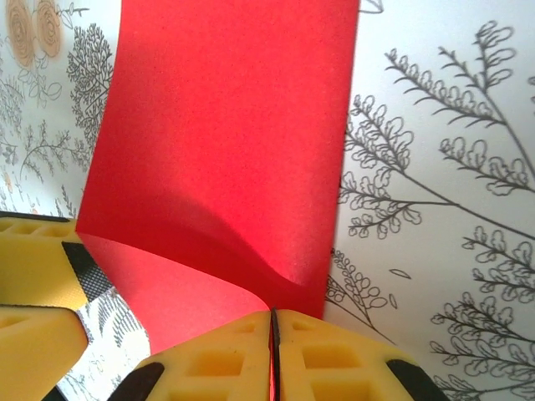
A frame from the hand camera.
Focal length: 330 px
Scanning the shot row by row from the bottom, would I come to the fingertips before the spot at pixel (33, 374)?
no

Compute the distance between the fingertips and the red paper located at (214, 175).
0.05m

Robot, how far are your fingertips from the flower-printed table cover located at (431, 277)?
0.04m

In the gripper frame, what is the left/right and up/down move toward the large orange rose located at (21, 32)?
left by 0.14m, then up by 0.08m

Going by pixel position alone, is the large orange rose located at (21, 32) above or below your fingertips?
above

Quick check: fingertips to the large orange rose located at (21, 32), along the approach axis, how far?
0.14m

